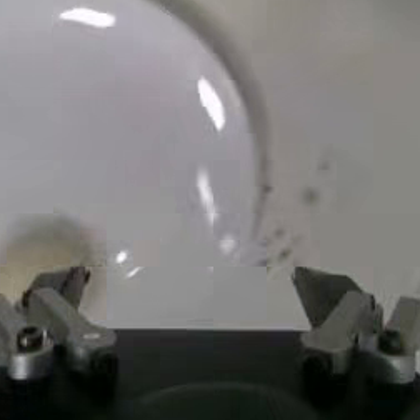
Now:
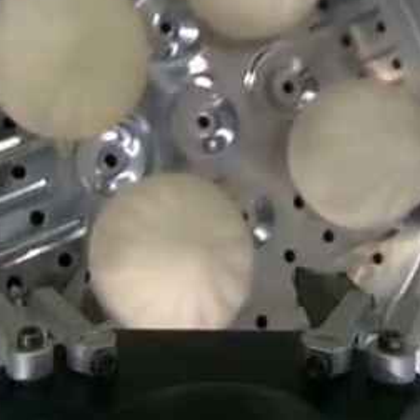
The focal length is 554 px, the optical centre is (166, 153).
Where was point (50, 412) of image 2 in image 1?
on the gripper
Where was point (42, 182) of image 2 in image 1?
out of view
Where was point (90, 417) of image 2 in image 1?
on the gripper
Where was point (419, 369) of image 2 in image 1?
on the gripper
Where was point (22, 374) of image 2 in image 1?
on the gripper
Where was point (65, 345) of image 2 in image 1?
on the gripper
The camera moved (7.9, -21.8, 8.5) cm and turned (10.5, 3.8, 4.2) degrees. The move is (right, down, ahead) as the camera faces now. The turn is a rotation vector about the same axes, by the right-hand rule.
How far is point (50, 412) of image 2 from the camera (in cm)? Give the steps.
In image 1: it moves with the camera, so can't triangulate
Depth by eye ≈ 13.0 cm
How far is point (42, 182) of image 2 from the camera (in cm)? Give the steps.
In image 1: out of view, so can't triangulate
Depth by eye ≈ 26.2 cm
